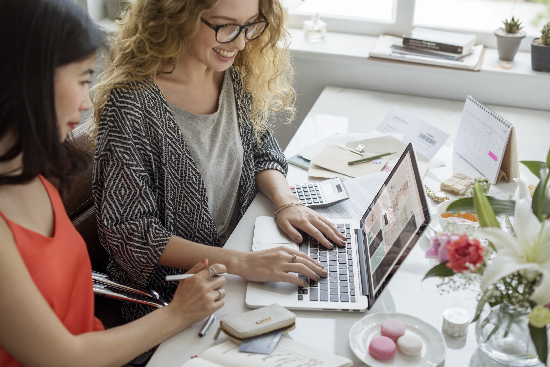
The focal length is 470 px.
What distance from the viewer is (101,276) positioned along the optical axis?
1.12 metres

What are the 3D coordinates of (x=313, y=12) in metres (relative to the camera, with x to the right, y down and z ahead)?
(0.19, -0.84, 2.30)

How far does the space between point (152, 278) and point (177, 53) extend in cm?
57

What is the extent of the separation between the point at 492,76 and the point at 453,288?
54.2 inches

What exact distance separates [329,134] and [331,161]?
22cm

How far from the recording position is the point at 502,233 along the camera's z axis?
641 mm

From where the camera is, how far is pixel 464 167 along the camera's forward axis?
1488mm

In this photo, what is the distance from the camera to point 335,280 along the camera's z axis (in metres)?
0.99

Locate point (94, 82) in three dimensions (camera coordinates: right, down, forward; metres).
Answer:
(-0.83, -0.46, 2.15)

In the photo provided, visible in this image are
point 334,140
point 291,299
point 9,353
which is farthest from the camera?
point 334,140

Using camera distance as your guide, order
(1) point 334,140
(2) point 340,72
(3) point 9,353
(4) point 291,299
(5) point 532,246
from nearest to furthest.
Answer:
(5) point 532,246, (3) point 9,353, (4) point 291,299, (1) point 334,140, (2) point 340,72

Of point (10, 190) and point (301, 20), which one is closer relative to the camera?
point (10, 190)

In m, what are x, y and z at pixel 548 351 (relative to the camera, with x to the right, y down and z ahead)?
(0.38, 0.23, 0.65)

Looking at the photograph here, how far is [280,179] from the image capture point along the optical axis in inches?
53.1

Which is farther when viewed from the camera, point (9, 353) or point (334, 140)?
point (334, 140)

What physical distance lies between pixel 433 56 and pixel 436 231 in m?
1.03

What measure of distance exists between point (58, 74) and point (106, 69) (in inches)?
20.2

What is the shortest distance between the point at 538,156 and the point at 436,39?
2.29 feet

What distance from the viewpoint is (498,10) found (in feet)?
6.72

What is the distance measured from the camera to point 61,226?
2.96 feet

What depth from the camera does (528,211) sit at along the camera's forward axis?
63 cm

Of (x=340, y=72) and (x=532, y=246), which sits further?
(x=340, y=72)

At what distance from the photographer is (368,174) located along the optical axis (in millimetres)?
1439
